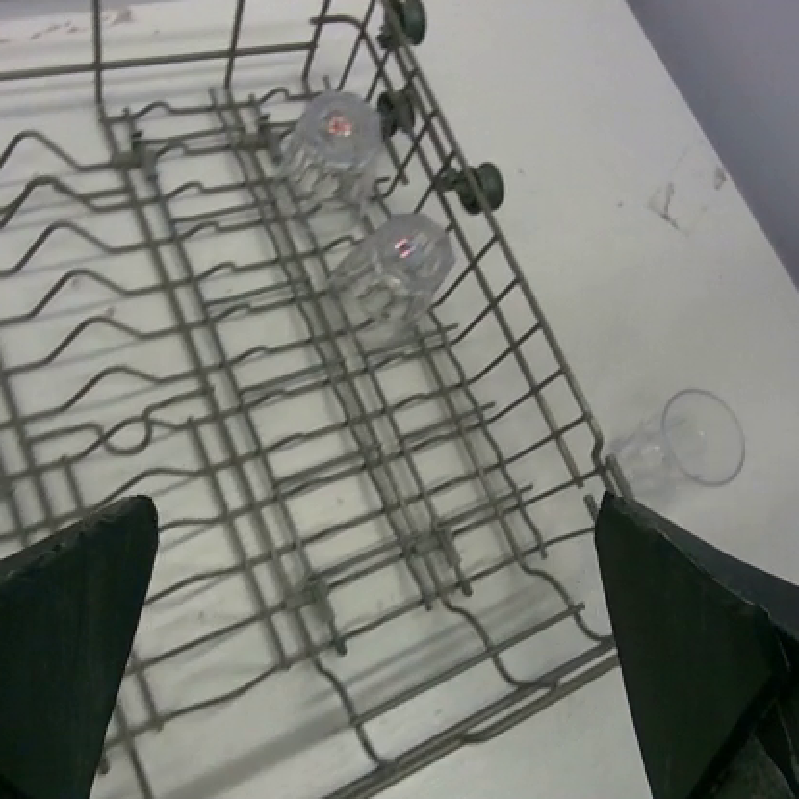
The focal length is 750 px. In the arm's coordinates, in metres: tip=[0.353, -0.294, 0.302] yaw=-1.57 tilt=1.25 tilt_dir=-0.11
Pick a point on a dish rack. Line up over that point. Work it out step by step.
Dish rack: pixel (58, 309)
Spot straight below the gripper: (210, 666)
Gap right in the picture ≈ -0.105 m
Gap up in the picture ≈ 0.189 m
Picture right, in the arm's axes = (cos(yaw), sin(yaw)) = (cos(-1.57), sin(-1.57)) = (0.001, -1.000)
Picture up, in the arm's axes = (-sin(yaw), cos(yaw)) = (1.000, 0.001)
Move = gap right × picture right + gap up × picture up = -0.105 × (0.001, -1.000) + 0.189 × (1.000, 0.001) = (0.189, 0.105) m
Target = tip + move = (0.353, -0.294) + (0.189, 0.105) = (0.542, -0.189) m
Distance to move = √(0.189² + 0.105²) = 0.216 m
Lined up already (within 0.02 m)? 0.216 ≥ 0.02, so no
